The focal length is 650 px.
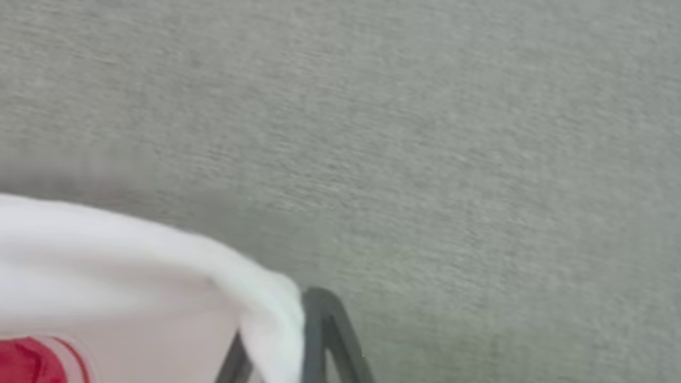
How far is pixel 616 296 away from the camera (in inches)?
8.53

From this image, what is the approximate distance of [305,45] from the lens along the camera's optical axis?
0.232 m

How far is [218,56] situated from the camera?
0.729 feet

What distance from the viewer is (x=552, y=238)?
220mm

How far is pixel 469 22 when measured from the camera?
10.05 inches

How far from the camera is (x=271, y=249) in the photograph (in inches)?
7.75

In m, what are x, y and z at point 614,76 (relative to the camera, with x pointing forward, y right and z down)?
(0.260, 0.105, -0.044)

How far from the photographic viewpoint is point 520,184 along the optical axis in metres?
0.226

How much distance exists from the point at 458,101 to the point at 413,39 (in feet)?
0.097

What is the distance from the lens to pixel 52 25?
0.214 meters

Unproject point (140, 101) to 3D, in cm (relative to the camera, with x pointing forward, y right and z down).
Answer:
(20.8, -6.7, -3.0)

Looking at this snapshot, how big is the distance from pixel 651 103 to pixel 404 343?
0.466ft

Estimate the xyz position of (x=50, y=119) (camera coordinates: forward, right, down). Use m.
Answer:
(0.198, -0.093, -0.023)

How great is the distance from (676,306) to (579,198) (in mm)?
46

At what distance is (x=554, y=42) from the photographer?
26.1 centimetres

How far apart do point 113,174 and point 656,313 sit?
180 millimetres

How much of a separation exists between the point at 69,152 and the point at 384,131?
0.104 meters

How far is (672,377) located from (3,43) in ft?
0.795
